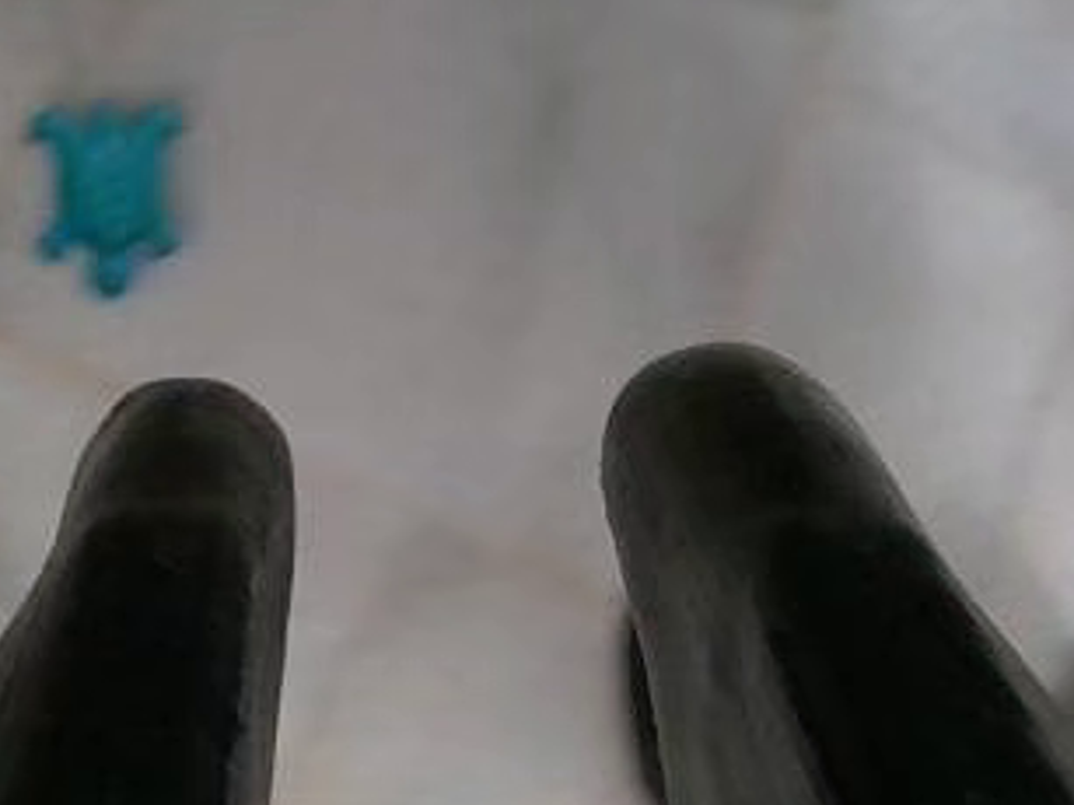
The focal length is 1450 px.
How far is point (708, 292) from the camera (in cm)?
65.2
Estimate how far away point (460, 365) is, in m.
0.655
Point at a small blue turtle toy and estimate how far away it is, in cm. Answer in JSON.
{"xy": [113, 187], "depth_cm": 66.2}
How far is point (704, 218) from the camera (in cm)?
65.5
